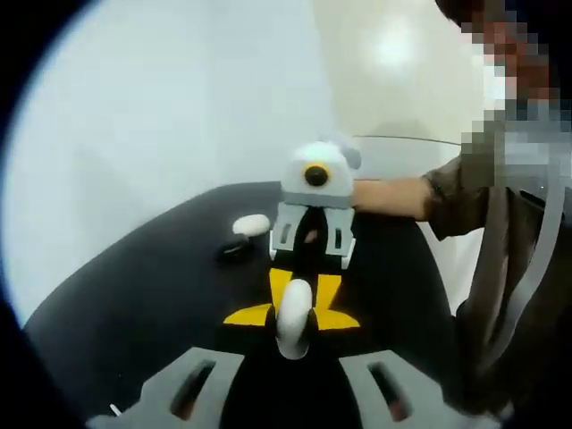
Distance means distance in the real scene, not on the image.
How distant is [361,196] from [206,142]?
2.219ft

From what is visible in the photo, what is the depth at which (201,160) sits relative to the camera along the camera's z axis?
0.688 m

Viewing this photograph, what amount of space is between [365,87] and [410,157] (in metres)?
0.279

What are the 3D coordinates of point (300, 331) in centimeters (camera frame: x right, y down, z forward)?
(0.6, 6.9, 10.3)

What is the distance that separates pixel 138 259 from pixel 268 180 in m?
0.566

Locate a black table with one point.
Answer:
(134, 304)

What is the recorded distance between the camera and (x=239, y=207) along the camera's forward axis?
464mm

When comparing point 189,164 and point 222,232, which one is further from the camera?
point 189,164

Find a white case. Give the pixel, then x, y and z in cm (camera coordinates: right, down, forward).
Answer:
(251,223), at (-6.5, 0.7, 30.5)

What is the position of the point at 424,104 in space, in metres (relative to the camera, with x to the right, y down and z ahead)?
(0.434, -0.375, 0.414)

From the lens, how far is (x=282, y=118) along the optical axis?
61.3 cm

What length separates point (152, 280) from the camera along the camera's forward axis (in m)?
0.215

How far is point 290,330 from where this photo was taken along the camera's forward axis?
10.1 centimetres

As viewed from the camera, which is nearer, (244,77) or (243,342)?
(243,342)

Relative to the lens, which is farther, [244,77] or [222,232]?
[244,77]

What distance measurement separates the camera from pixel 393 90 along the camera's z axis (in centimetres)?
43.9

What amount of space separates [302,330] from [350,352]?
49 millimetres

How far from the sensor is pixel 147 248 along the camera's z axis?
12.17 inches

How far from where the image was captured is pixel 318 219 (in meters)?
0.233
